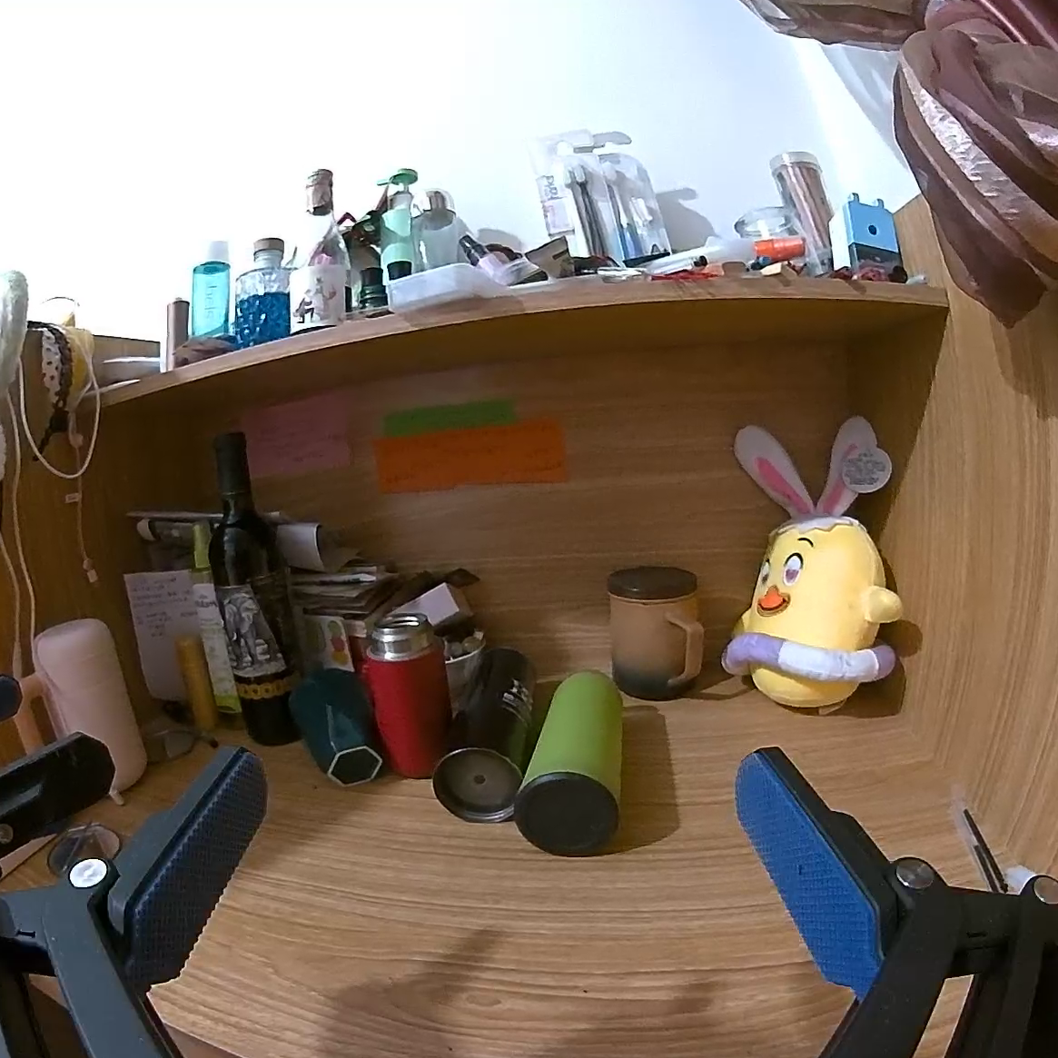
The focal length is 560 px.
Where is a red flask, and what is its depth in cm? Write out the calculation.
Location: (405, 676)
Edges: (372, 703), (448, 688)
Apparent size = sqrt((448 - 372)^2 + (703 - 688)^2) = 77 px
Physical size ≈ 6.0 cm
Depth = focal length * physical size / apparent size = 560 * 6.0 / 77 = 43.6 cm
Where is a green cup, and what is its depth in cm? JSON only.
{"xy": [566, 807], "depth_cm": 32.2}
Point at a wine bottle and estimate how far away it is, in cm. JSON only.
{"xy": [248, 569], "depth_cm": 46.3}
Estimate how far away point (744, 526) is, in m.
0.555
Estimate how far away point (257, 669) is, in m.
0.478
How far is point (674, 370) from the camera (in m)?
0.523
